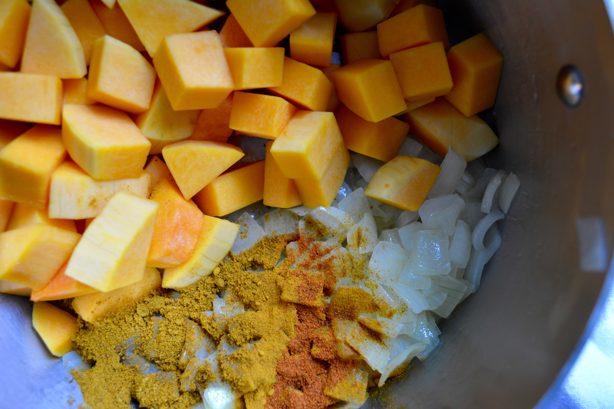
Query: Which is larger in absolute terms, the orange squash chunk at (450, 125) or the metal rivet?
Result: The orange squash chunk.
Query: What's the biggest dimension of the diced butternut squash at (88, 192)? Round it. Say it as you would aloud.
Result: Three centimetres.
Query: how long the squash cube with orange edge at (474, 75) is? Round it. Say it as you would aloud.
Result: Three centimetres.
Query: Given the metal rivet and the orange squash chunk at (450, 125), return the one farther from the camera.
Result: The orange squash chunk.
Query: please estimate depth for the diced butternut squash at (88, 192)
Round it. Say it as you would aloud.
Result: Thirteen centimetres.
